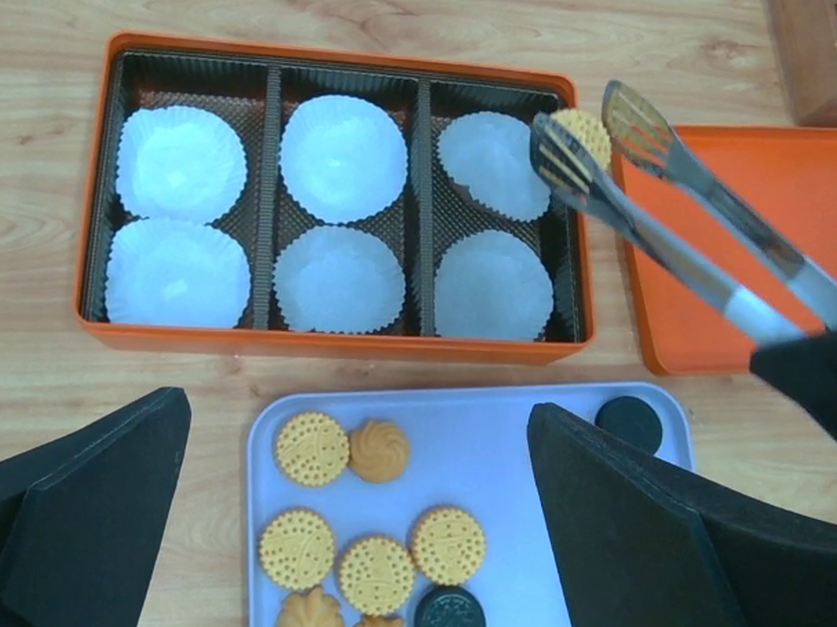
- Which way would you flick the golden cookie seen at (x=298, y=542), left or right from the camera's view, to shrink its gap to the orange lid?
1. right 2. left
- 1
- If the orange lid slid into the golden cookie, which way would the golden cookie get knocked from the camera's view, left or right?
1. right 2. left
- 2
